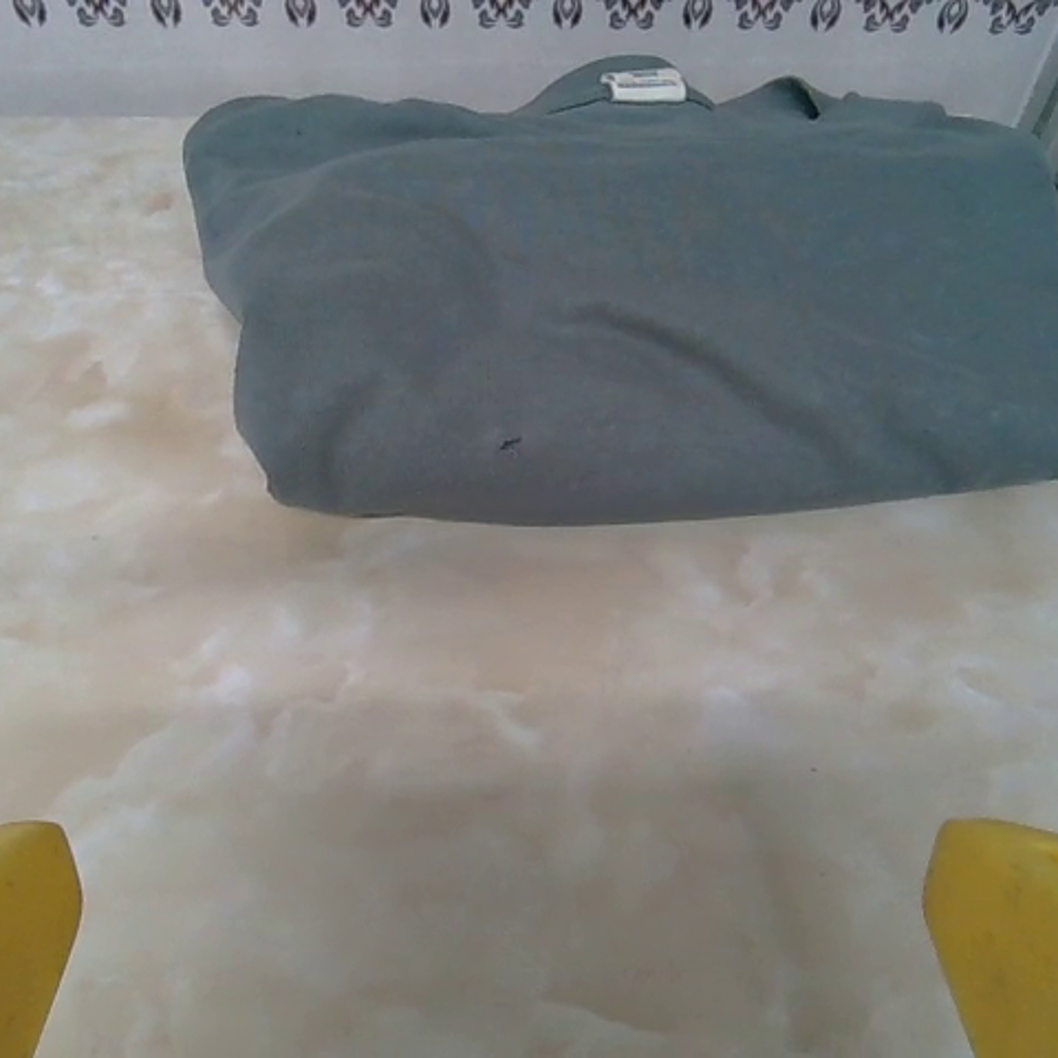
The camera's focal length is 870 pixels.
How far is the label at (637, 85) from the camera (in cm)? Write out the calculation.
Real size ≈ 2.8 cm
Edges: (605, 85), (684, 85)
Size in pixels = 684 - 605 = 79 px
Distance from the camera = focal length · real size / size in pixels = 870 · 2.8 / 79 = 30.8 cm
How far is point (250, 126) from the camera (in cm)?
29.7
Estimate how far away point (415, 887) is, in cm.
16.9
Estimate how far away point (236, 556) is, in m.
0.224
